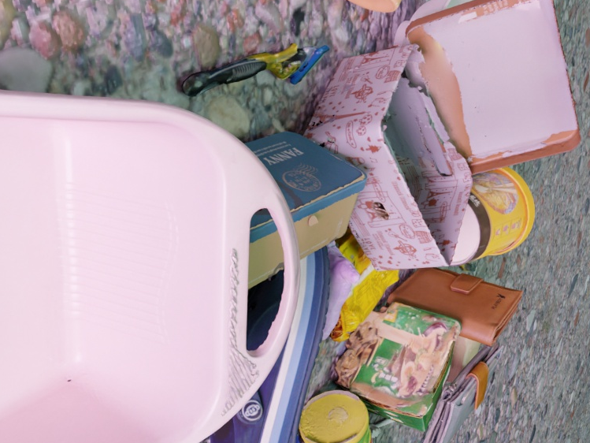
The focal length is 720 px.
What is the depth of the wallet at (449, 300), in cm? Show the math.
Edges: (403, 282), (509, 320)
Physical size ≈ 13.2 cm
Apparent size = √((509 − 403)² + (320 − 282)²) = 113 px
Depth = focal length × physical size / apparent size = 720 × 13.2 / 113 = 84.1 cm
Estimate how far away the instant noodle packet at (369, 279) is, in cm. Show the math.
Edges: (394, 270), (334, 341)
Physical size ≈ 9.4 cm
Apparent size = √((394 − 334)² + (341 − 270)²) = 93 px
Depth = focal length × physical size / apparent size = 720 × 9.4 / 93 = 72.8 cm
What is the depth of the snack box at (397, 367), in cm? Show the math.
Edges: (418, 308), (377, 413)
Physical size ≈ 12.6 cm
Apparent size = √((418 − 377)² + (413 − 308)²) = 113 px
Depth = focal length × physical size / apparent size = 720 × 12.6 / 113 = 80.3 cm
